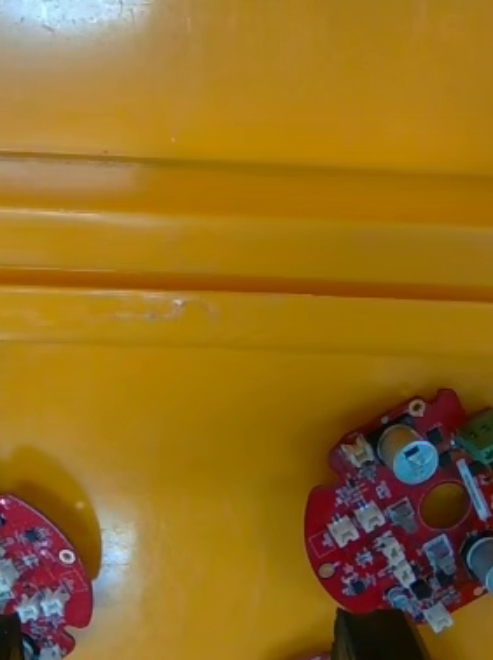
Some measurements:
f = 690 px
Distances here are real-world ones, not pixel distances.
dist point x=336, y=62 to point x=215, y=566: 19.1 centimetres
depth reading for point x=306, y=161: 22.4 centimetres
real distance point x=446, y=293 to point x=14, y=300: 10.7 centimetres
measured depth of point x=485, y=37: 21.5 centimetres
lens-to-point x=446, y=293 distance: 17.6 centimetres
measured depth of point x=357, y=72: 21.6 centimetres
